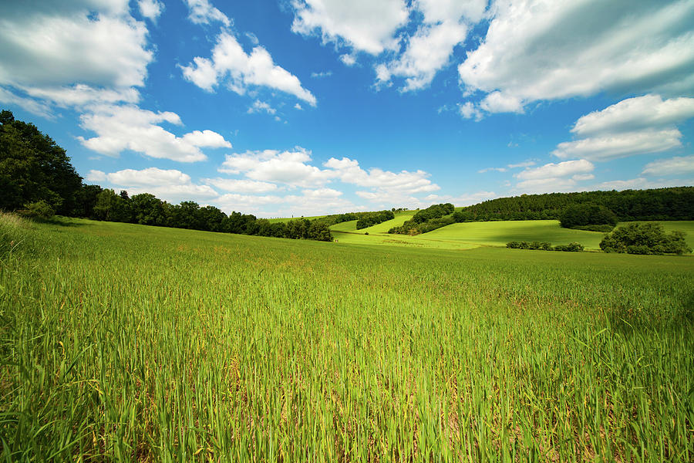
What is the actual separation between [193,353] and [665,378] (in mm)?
5158

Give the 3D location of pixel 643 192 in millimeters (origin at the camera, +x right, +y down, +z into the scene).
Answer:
(82528, -10839, 66812)

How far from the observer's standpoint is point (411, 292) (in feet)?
22.5

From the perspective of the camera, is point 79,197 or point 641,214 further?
point 641,214

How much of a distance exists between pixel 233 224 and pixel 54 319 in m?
65.4

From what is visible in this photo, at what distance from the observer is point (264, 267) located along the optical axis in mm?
10320

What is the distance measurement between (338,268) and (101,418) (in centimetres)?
1022

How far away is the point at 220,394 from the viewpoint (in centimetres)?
207

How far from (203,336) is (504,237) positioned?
6701 cm

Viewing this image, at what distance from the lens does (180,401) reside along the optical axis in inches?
78.3

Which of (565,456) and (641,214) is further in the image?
(641,214)

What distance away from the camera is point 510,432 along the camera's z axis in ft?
6.47

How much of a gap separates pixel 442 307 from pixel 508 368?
260cm

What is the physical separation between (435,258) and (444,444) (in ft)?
75.0

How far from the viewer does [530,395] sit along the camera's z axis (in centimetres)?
219

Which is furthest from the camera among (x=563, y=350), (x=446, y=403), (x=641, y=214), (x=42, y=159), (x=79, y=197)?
(x=641, y=214)

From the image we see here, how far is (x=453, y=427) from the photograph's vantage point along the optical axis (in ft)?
7.14

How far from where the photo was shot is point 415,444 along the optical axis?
2.12 meters

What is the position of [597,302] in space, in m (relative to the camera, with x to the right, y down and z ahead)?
(7.61, 2.16, 7.28)

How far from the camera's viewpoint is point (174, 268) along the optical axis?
26.3 feet

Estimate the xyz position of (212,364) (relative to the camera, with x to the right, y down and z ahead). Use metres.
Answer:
(-1.43, 1.41, 2.55)

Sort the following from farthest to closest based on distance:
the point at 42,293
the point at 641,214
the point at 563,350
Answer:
the point at 641,214
the point at 42,293
the point at 563,350

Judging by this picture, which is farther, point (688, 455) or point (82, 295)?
point (82, 295)
